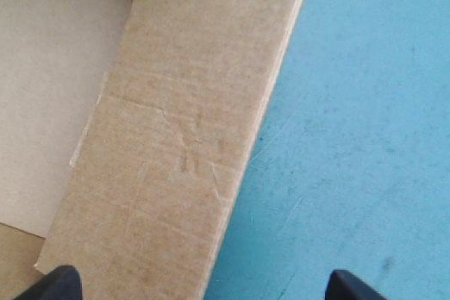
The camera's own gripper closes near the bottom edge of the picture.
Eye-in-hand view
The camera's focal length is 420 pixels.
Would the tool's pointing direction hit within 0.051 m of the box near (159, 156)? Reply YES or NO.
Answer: YES
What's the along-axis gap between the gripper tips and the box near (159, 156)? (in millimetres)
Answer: 84 mm along the approach axis.
